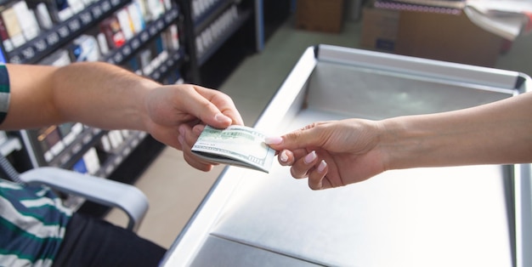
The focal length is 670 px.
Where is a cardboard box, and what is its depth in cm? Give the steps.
Position in the image: (430, 36)
Edge pixels: (364, 25), (500, 48)
Span in the image = √((500 - 364)² + (48 - 25)²) = 138 px
Actual span ≈ 46.0 cm
Depth = focal length · actual span / span in the image = 670 · 46.0 / 138 = 223.3 cm
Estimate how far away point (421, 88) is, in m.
1.158
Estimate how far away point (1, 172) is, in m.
1.049
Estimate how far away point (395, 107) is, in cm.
117.8
